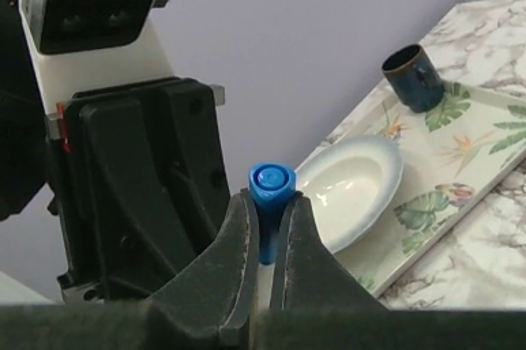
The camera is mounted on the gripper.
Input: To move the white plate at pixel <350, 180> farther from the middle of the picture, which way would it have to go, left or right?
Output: Right.
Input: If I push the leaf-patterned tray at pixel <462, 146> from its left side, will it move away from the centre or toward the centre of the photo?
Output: Away from the centre.
